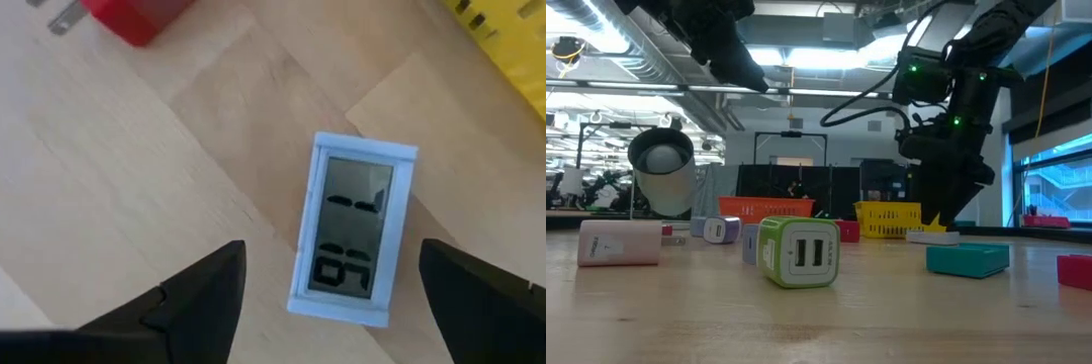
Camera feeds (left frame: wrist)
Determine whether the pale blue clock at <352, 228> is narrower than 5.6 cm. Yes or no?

yes

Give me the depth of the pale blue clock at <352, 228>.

12.2 cm

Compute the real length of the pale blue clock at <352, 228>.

6.1 cm

